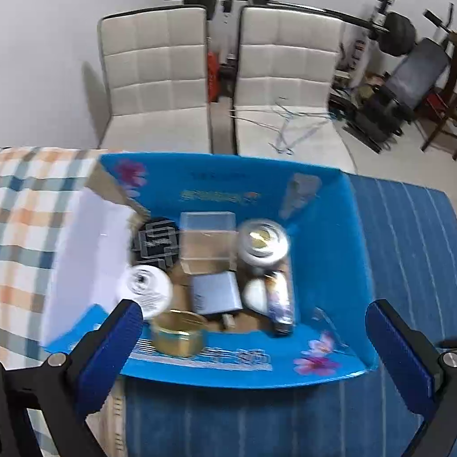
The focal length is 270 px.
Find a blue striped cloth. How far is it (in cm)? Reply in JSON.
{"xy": [406, 230], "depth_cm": 46.1}
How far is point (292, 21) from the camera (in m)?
0.792
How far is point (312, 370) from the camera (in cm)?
23.3
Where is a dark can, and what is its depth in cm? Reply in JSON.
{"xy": [280, 301], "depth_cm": 32.5}
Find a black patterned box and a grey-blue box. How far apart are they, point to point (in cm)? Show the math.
Black patterned box: at (157, 240), depth ≈ 35.3 cm
Grey-blue box: at (215, 294), depth ≈ 33.1 cm
Gap across the image ≈ 10.4 cm
Depth gap = 35.3 − 33.1 = 2.2 cm
Total distance = √(gap across the image² + depth gap²) = √(10.4² + 2.2²) = 10.6 cm
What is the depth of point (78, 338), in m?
0.241
